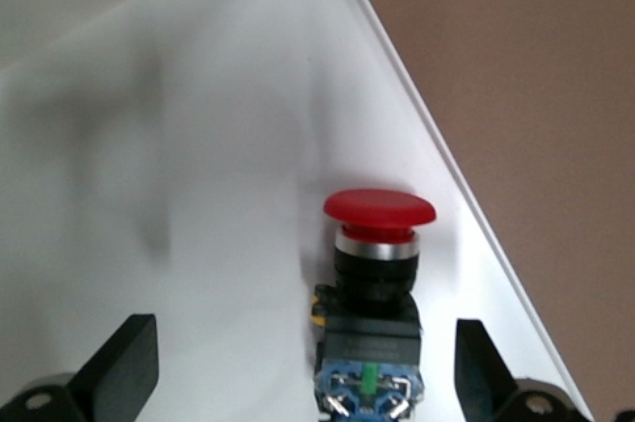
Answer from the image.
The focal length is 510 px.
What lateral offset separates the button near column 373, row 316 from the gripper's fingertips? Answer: Right: 0.02 m
